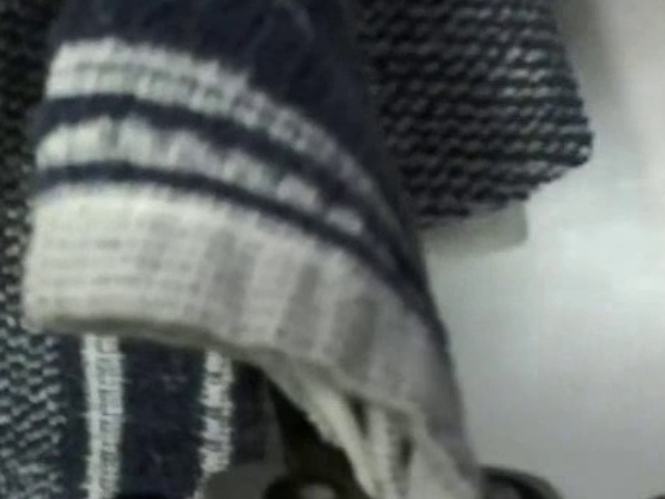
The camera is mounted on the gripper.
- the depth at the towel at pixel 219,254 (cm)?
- 12.5 centimetres.
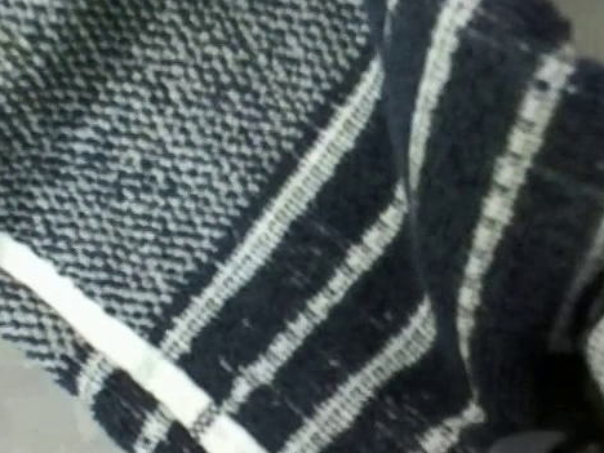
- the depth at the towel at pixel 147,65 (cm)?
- 22.6 centimetres.
